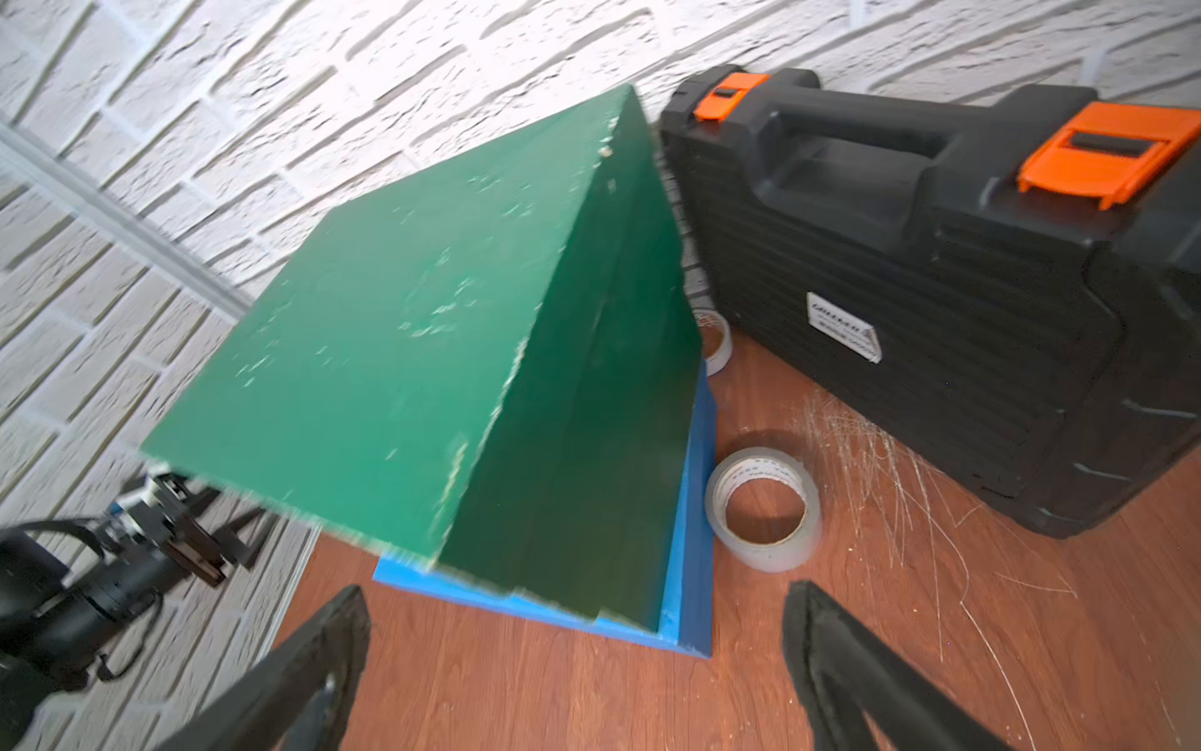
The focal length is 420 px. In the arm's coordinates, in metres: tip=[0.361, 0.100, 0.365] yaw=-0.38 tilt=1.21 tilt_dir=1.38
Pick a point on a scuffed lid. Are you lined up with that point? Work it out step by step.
Scuffed lid: at (390, 343)
Where the gripper would land, going straight down: (776, 714)
Offset right in the image ≈ -0.106 m
Offset up in the image ≈ 0.119 m
Image right, in the arm's axes = (cos(yaw), sin(yaw)) = (cos(-0.38), sin(-0.38)) = (0.929, -0.371)
Image up, in the arm's axes = (-sin(yaw), cos(yaw)) = (0.371, 0.929)
Move = offset right · image right + offset up · image up = -0.106 · (0.929, -0.371) + 0.119 · (0.371, 0.929) = (-0.054, 0.150) m
Goal = tip + move = (0.361, 0.100) + (-0.054, 0.150) = (0.307, 0.250) m
Length of the move = √((-0.054)² + 0.150²) = 0.159 m
Lined up (within 0.02 m)? 0.159 ≥ 0.02, so no
